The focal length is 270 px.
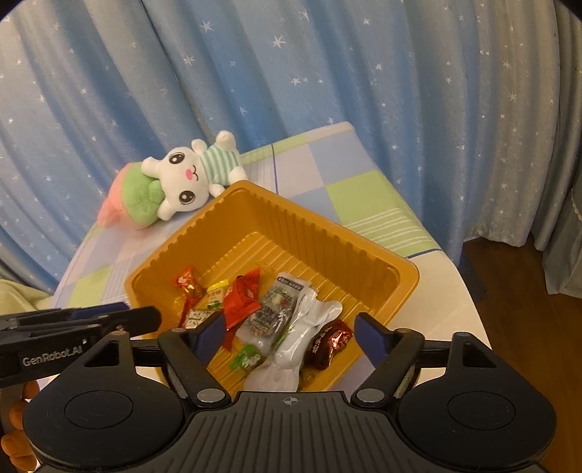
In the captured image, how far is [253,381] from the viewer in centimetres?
22.1

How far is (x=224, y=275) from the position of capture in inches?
13.70

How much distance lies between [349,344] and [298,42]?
0.578 m

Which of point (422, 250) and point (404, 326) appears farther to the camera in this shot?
point (422, 250)

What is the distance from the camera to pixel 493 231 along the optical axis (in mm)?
991

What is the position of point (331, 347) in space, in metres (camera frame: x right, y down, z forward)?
(0.035, 0.082, 0.222)

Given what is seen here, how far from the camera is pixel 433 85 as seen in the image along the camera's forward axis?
0.524 m

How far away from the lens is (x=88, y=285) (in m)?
0.475

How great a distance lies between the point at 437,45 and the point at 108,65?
83.1 cm

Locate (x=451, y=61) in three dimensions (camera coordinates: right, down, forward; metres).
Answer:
(0.375, -0.441, 0.431)

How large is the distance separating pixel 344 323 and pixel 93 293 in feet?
1.617

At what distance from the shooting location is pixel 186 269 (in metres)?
0.343

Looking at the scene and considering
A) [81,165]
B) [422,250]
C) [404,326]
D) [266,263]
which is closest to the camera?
[404,326]

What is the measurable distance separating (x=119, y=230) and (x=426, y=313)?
0.665m

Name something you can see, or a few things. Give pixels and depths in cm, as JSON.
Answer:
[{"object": "green-wrapped candy", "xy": [247, 358], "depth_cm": 22.8}, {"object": "white packet", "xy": [306, 328], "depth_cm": 23.7}, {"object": "orange plastic tray", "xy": [327, 233], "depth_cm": 24.9}, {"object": "dark red candy", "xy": [329, 344], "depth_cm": 22.4}]

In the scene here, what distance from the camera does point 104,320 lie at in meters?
0.133

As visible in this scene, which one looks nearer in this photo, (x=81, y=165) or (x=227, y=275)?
(x=227, y=275)

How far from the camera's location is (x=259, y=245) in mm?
363
